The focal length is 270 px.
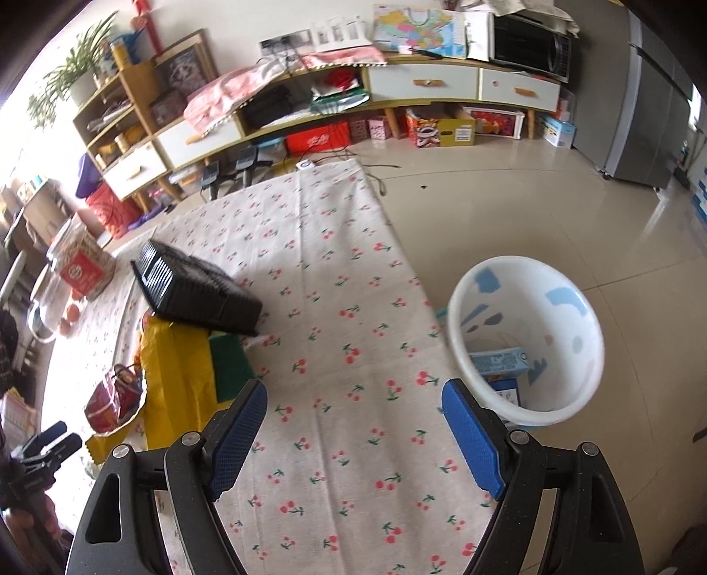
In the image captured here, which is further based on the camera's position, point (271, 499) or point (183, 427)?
point (271, 499)

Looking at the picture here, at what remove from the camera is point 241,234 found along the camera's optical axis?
338 mm

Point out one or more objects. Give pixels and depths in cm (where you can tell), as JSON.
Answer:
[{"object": "white bin", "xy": [570, 350], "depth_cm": 25.8}, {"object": "light-blue carton", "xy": [499, 361], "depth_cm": 34.2}, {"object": "grey refrigerator", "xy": [654, 120]}, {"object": "long low cabinet", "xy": [424, 84], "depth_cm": 79.0}]

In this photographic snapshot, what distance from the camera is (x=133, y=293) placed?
1.058ft

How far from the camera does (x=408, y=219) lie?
75.9cm

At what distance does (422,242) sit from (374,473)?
635 mm

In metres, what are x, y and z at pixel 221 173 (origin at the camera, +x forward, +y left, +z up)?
(0.976, 0.583, 0.603)

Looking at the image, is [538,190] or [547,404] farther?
[538,190]

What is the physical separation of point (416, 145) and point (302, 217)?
0.94 metres

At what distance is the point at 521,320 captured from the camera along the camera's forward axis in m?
0.33

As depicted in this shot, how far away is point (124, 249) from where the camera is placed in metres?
0.40

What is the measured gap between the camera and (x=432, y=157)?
3.072 ft

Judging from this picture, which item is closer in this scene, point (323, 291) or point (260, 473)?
point (260, 473)

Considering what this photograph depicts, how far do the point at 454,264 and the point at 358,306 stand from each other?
48.5cm

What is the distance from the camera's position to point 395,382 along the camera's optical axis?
21.6 centimetres

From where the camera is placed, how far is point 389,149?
3.306ft

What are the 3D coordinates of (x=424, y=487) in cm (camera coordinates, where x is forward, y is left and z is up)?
(16.8, -5.2, -13.1)

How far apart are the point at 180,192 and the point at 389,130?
1.06 meters
